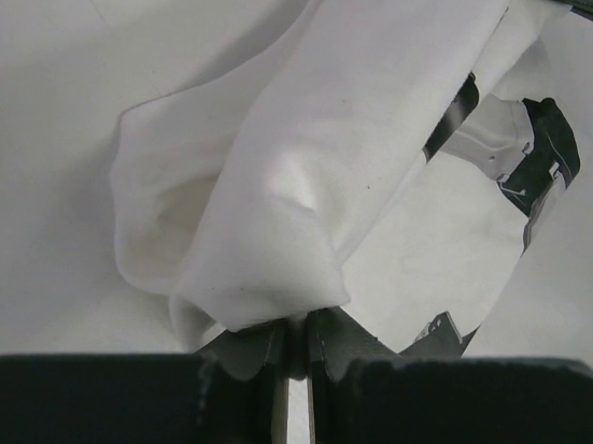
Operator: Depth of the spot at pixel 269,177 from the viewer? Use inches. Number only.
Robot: 5.1
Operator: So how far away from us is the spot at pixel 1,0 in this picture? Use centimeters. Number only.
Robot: 14.6
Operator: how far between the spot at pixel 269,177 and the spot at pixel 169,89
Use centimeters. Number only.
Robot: 7.6
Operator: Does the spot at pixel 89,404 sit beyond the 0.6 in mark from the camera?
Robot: Yes
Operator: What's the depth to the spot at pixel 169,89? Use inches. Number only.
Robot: 6.9
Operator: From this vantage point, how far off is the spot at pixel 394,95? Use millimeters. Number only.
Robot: 148
